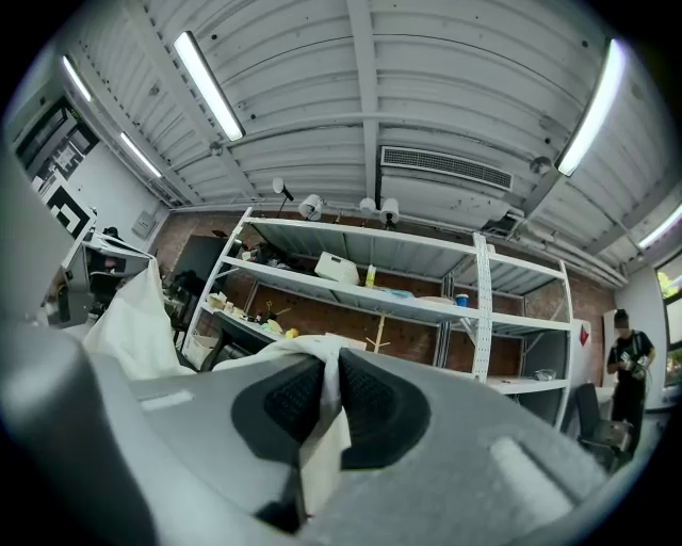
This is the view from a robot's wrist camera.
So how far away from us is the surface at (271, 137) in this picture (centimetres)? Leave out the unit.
147.7

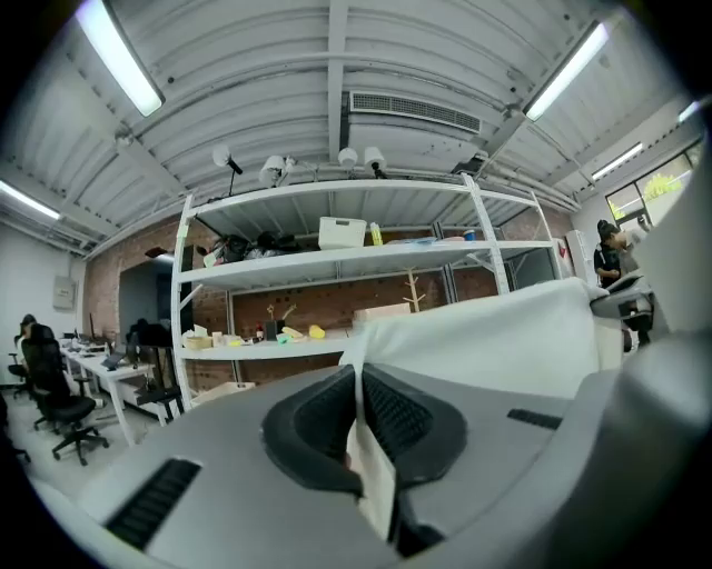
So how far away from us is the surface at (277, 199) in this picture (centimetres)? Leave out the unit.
88.8

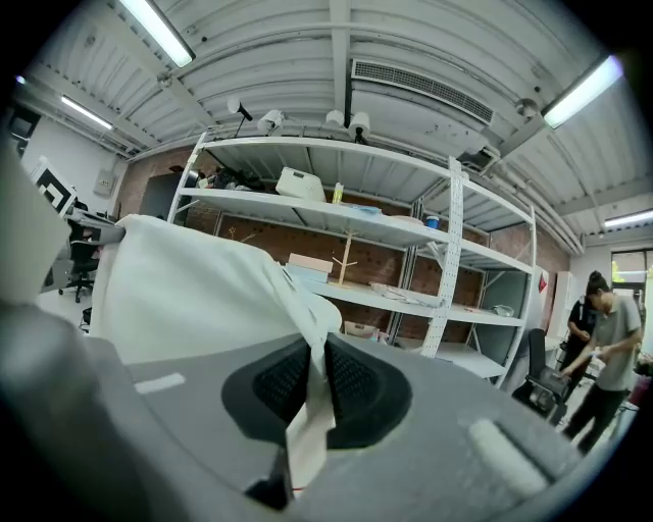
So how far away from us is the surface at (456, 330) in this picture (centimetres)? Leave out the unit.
123.3

